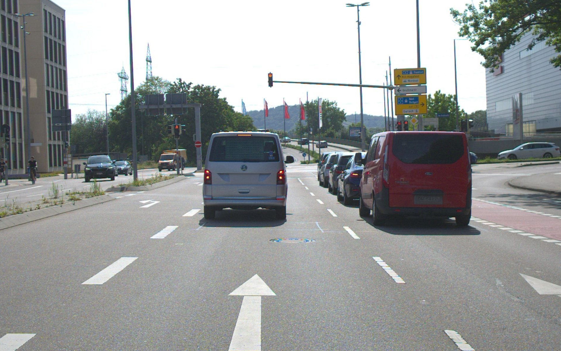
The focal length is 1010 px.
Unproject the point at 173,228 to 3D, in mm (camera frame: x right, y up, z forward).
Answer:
(-2066, -1029, 19590)

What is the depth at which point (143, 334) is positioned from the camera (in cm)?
844

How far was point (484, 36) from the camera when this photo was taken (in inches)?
1431

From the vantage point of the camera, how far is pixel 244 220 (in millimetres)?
22154

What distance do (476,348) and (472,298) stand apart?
280 cm

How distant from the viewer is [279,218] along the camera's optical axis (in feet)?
74.7

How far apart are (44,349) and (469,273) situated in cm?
647

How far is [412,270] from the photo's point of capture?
12867 mm

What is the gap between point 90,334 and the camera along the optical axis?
8448mm

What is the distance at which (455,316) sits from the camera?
9.42 meters

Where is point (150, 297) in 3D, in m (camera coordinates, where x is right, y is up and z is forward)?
(-1.36, -1.25, 10.51)

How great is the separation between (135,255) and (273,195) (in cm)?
724

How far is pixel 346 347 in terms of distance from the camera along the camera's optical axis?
26.4ft

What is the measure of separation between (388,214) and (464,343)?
12834mm

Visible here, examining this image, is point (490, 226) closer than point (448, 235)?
No

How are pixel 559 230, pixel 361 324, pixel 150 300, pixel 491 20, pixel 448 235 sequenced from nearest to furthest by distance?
pixel 361 324 < pixel 150 300 < pixel 448 235 < pixel 559 230 < pixel 491 20

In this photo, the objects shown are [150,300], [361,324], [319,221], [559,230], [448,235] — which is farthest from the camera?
[319,221]

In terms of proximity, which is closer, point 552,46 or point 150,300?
point 150,300

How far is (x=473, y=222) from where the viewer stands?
21.6 meters

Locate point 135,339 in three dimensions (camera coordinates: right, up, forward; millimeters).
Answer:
(-1168, -1310, 8166)

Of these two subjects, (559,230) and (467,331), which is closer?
(467,331)

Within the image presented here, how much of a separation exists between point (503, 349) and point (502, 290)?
334 cm

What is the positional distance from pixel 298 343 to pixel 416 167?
41.3 feet
